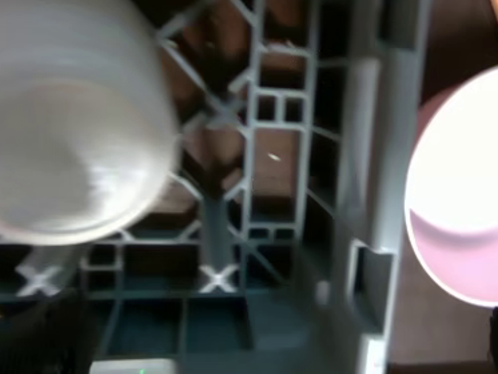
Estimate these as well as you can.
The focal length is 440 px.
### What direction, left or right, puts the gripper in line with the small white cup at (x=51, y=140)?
left

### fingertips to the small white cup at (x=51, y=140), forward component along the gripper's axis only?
approx. 1.1 inches

